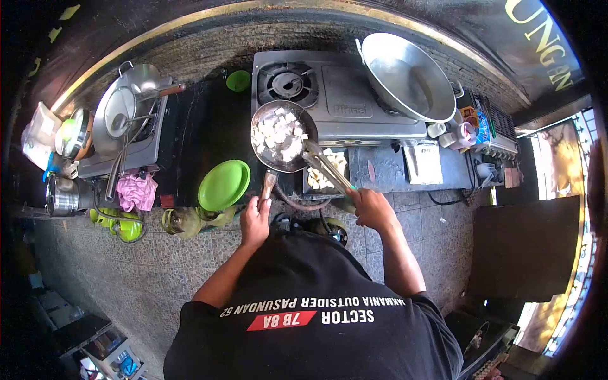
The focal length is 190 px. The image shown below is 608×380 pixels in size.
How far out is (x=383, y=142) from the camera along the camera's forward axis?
0.75 m

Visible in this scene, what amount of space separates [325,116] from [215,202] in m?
0.53

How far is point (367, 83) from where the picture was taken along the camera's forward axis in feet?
2.28

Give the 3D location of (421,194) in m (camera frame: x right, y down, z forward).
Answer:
(1.042, 0.050, 1.538)

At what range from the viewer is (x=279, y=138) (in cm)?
58.2

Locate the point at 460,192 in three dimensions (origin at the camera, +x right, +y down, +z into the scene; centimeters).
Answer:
(168.8, 3.9, 163.4)

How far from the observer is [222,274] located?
39.3cm

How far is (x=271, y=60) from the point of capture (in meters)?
0.65

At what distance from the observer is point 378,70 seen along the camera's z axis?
2.084 feet

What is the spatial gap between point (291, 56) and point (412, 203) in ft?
4.96

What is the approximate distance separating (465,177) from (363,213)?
1.05 meters

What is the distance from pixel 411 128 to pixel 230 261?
816 millimetres

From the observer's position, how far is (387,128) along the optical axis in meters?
0.69

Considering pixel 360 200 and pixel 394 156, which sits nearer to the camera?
pixel 360 200

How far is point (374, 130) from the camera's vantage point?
691mm

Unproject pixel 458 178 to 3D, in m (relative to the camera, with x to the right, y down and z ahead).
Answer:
(0.952, -0.062, 0.933)

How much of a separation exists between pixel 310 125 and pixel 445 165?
2.813 ft

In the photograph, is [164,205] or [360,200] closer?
[360,200]

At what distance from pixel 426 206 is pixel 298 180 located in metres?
1.41

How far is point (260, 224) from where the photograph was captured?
1.556 ft

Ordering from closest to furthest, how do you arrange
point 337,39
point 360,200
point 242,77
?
point 360,200 < point 337,39 < point 242,77

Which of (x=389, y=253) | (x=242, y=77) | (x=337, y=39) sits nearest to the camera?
(x=389, y=253)
